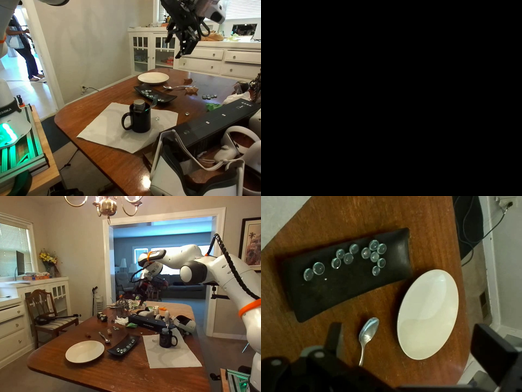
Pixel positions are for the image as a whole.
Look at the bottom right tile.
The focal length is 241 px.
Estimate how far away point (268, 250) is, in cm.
35.4
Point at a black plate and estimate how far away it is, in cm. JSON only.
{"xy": [345, 282], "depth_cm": 43.4}
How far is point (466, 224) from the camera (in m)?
1.870
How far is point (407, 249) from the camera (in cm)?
47.4
